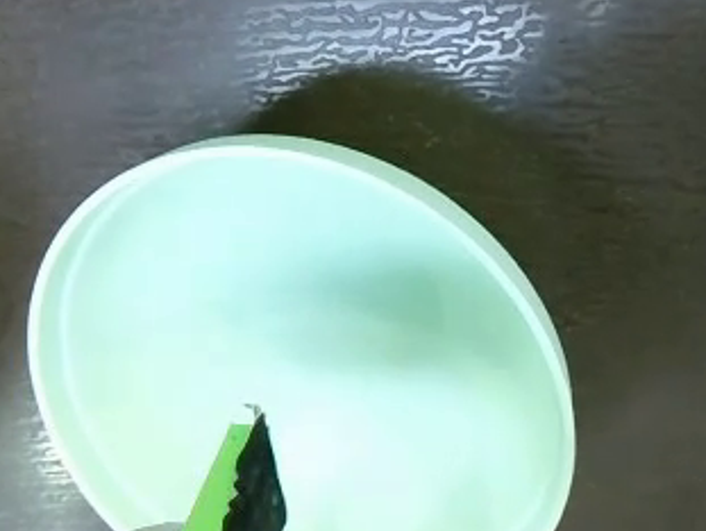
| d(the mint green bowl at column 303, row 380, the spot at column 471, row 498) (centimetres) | 4 |
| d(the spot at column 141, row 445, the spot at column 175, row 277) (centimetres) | 5 |
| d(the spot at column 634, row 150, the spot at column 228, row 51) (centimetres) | 10 |
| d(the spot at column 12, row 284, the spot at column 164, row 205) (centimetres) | 10 |
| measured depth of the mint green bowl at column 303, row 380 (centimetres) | 18 |
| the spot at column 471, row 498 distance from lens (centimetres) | 17 |
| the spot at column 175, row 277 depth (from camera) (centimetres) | 17 |
